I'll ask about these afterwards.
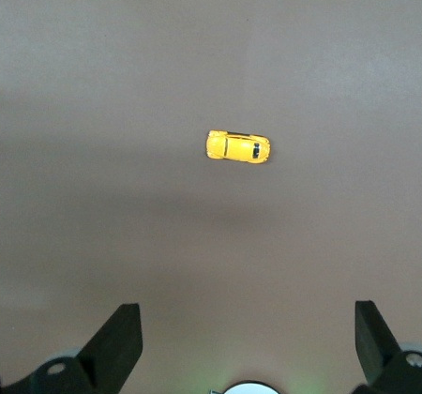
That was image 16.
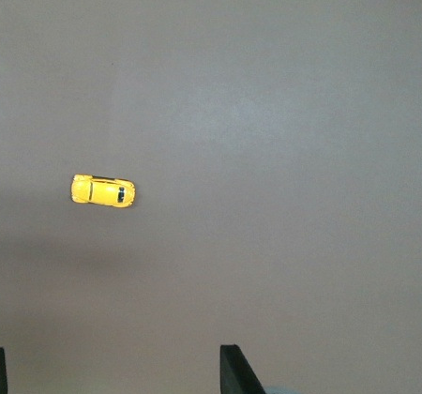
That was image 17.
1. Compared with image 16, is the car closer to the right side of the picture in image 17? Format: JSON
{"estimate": "no"}
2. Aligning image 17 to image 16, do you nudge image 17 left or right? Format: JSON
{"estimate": "right"}
